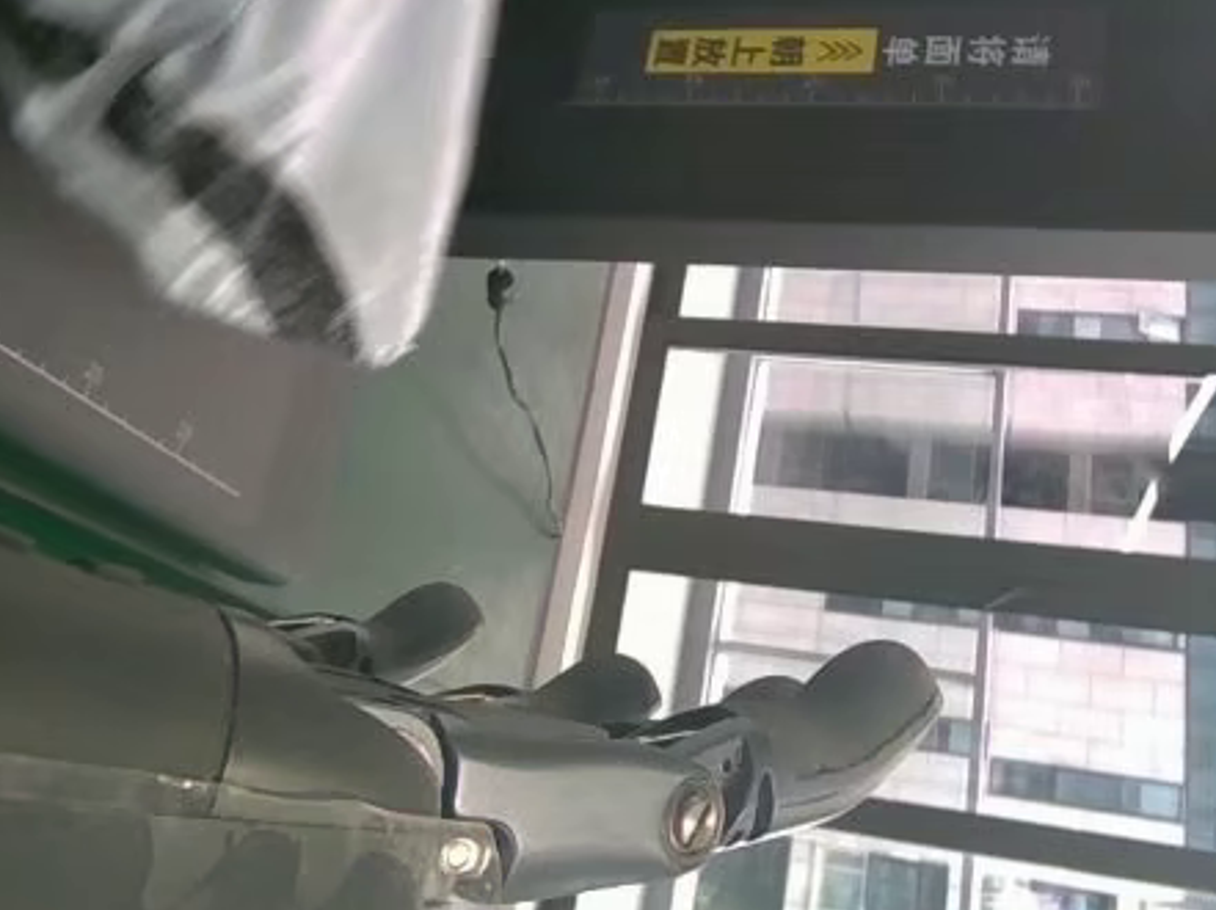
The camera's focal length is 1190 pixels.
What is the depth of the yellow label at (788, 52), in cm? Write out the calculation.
True span ≈ 9.2 cm
Edges: (646, 52), (878, 52)
Span in the image = 878 − 646 = 232 px
Depth = focal length × true span / span in the image = 1190 × 9.2 / 232 = 47.2 cm
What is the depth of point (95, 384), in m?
0.359
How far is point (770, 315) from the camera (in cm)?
386.4
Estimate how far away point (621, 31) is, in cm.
49.1
